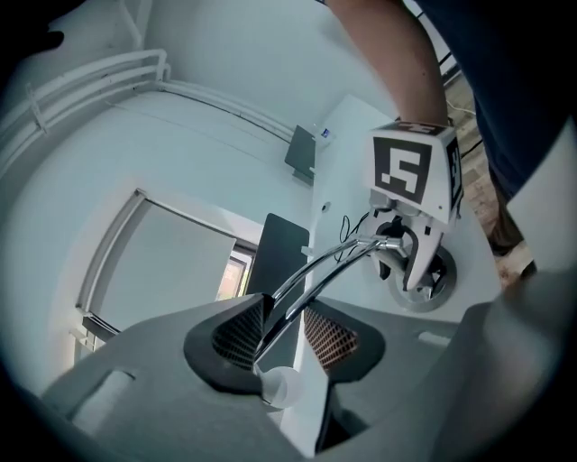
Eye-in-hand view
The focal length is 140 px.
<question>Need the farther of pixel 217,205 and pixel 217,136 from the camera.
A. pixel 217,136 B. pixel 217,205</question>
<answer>A. pixel 217,136</answer>
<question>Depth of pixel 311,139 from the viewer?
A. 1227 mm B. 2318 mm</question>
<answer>A. 1227 mm</answer>
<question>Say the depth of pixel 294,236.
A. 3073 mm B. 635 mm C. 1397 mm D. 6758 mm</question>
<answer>B. 635 mm</answer>
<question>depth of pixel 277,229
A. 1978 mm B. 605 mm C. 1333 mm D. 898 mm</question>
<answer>B. 605 mm</answer>
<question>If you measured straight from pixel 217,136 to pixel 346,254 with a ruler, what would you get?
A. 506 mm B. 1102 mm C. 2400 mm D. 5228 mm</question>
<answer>B. 1102 mm</answer>
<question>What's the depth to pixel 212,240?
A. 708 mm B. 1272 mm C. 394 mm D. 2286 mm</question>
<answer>A. 708 mm</answer>
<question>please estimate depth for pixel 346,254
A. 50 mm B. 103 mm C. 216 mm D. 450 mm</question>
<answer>D. 450 mm</answer>
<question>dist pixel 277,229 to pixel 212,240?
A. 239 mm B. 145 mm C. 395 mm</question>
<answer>C. 395 mm</answer>
